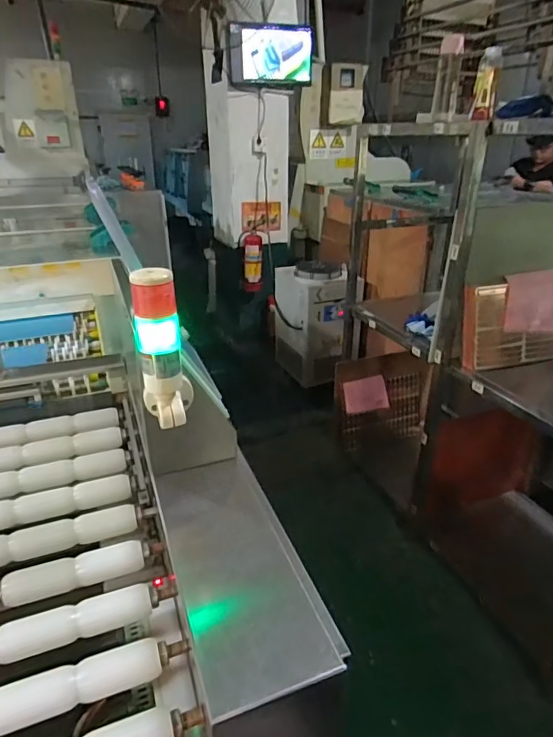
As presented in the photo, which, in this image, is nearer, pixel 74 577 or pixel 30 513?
pixel 74 577

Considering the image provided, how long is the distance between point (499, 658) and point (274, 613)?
1.41 m

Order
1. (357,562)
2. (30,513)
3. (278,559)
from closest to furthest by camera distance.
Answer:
1. (278,559)
2. (30,513)
3. (357,562)

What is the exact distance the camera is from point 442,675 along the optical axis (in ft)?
5.18

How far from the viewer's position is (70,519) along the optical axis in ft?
2.40

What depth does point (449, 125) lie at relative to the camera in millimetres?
1436

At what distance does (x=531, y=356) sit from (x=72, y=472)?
151.7 cm

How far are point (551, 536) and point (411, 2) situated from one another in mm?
2088

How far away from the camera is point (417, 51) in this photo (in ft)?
5.47

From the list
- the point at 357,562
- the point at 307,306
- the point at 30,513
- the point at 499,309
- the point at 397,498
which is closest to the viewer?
the point at 30,513

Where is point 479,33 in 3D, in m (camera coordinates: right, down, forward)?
(0.666, -1.101, 1.571)

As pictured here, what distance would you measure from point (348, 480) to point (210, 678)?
1943 mm

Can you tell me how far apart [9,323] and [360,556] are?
1.56 meters

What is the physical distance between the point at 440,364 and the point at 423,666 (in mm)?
1022

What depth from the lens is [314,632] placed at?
0.51 metres

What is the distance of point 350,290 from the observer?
219.3 centimetres

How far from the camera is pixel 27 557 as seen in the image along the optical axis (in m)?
0.70

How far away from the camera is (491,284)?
1580 mm

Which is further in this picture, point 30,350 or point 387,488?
point 387,488

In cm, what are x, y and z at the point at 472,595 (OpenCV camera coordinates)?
(71.1, 82.2, 173.4)

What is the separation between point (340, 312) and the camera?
288.8 cm

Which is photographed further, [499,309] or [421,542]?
[421,542]

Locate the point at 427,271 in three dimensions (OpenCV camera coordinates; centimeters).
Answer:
(78.8, -50.5, 249.3)
